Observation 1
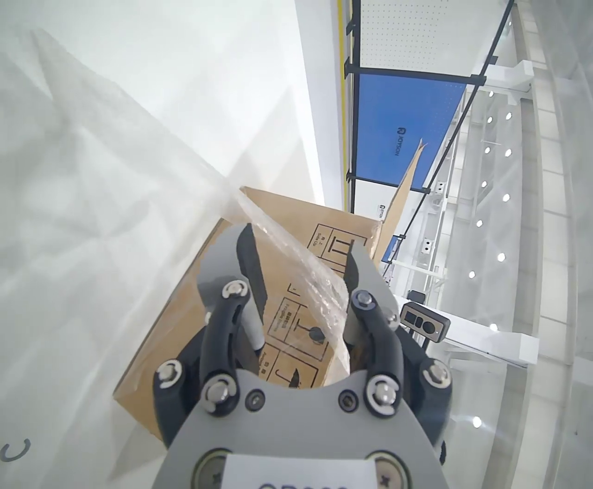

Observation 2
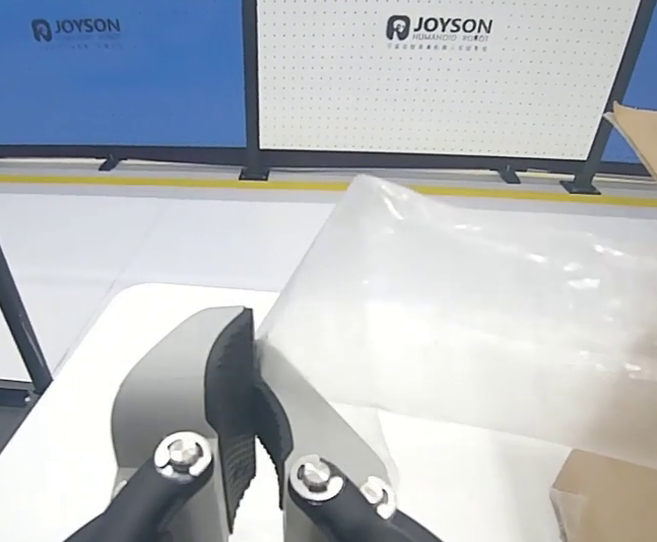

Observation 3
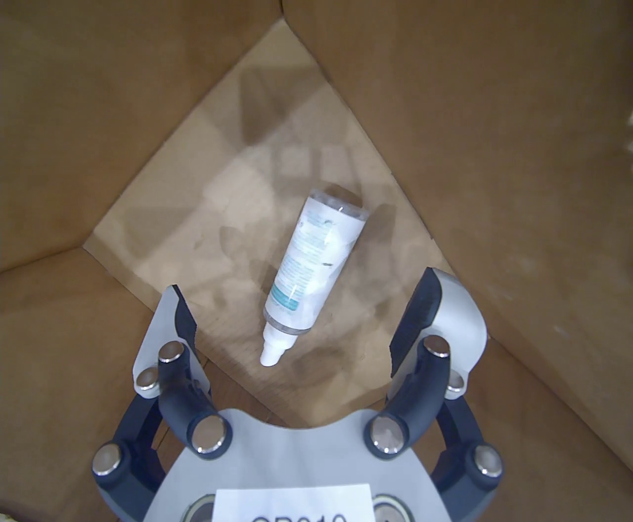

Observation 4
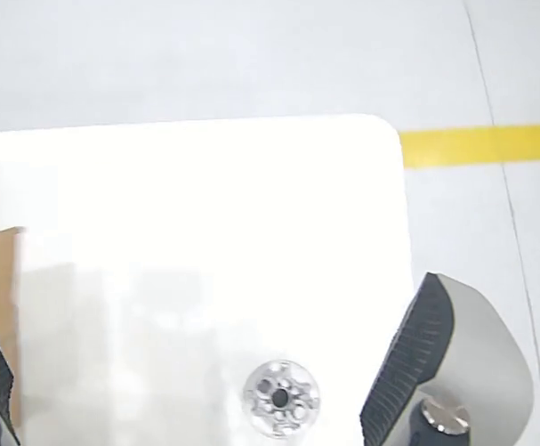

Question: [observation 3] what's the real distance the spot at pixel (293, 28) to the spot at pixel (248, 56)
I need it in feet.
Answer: Around 0.1 feet, point to point.

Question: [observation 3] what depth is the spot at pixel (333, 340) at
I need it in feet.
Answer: It's roughly 0.7 feet from the lens.

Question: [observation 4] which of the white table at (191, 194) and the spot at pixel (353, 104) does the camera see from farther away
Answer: Farther: the spot at pixel (353, 104)

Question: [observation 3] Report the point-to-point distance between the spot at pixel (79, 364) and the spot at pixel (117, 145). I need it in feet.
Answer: 0.4 feet

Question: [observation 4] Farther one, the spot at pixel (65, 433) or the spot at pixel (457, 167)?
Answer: It's the spot at pixel (457, 167).

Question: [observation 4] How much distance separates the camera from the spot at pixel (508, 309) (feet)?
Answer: Its depth is about 3.2 feet.

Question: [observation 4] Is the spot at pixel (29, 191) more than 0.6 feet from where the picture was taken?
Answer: yep

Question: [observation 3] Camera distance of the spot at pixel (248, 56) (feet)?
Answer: Approximately 0.5 feet.

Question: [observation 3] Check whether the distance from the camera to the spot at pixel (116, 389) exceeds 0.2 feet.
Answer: yep

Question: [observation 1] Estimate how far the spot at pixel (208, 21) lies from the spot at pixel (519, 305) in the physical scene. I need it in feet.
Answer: Roughly 21.8 feet in a straight line.

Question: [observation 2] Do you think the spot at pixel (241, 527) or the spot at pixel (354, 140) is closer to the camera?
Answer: The spot at pixel (241, 527) is closer to the camera.

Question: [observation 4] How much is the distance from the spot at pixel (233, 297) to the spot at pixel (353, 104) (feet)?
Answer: Roughly 2.8 feet in a straight line.

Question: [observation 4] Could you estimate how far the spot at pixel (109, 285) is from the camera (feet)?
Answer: Depth: 1.2 feet.

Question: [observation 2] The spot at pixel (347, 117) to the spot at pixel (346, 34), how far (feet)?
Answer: I get 1.0 feet.

